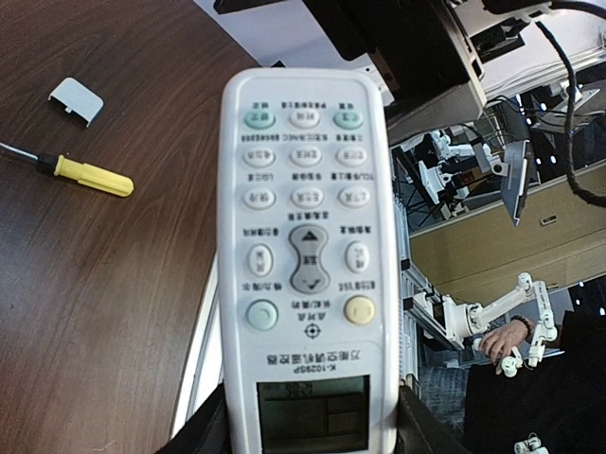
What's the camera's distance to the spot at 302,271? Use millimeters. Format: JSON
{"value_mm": 80}
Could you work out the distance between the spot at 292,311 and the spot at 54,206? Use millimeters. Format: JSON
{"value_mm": 262}
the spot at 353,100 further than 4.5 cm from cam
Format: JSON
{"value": true}
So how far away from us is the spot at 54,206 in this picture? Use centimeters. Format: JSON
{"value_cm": 21.5}
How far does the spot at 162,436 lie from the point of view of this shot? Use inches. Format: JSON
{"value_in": 8.9}
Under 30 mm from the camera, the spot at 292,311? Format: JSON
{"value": false}
